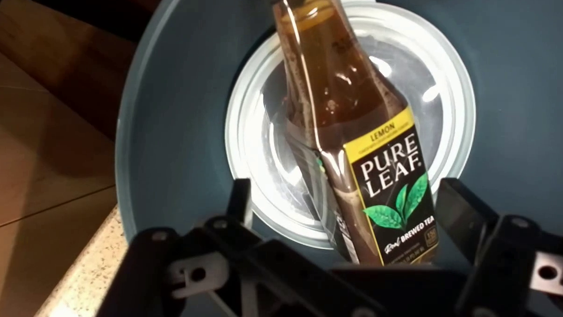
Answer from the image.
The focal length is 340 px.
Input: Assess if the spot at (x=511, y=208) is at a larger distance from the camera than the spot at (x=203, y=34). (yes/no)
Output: Yes
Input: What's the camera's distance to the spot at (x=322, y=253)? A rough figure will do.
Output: Around 28 cm
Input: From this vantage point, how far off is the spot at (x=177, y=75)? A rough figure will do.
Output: Around 20 cm
